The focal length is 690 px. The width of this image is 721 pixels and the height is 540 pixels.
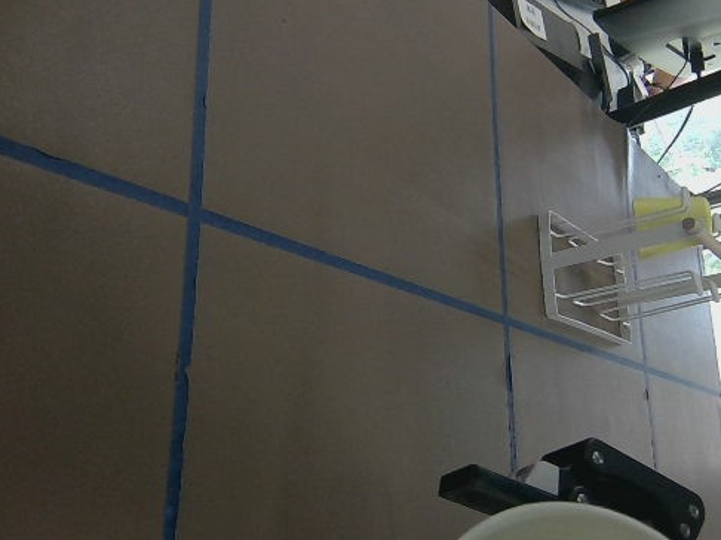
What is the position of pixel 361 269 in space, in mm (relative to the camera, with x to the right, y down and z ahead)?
(1, 0, 565)

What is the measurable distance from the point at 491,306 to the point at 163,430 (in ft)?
1.334

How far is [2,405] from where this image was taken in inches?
13.16

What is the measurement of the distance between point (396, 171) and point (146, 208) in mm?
272

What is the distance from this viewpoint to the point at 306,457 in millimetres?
476

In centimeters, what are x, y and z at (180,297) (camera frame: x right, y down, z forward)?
(-11.1, 1.7, 42.6)

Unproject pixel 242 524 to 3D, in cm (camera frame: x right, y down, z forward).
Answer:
(-7.4, 15.9, 42.5)

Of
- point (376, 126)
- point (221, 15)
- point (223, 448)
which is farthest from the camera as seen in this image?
point (376, 126)

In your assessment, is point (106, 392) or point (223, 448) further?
point (223, 448)

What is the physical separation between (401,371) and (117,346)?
259 millimetres

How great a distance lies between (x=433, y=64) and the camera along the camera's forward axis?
0.723 m

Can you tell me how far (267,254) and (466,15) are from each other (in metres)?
0.458

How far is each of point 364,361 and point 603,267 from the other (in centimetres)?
54.3

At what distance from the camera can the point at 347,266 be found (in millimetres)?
555

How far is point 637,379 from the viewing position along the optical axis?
0.980 metres

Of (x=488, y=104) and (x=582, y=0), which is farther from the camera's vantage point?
(x=582, y=0)

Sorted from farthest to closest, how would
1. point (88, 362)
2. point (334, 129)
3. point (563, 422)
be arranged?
1. point (563, 422)
2. point (334, 129)
3. point (88, 362)

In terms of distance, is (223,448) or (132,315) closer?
(132,315)

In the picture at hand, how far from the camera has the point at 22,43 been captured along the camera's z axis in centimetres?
38.4

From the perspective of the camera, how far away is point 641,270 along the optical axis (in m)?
1.086

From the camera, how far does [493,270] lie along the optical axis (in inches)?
28.77

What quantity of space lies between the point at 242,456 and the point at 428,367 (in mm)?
221

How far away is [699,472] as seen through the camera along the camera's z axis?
1.110m
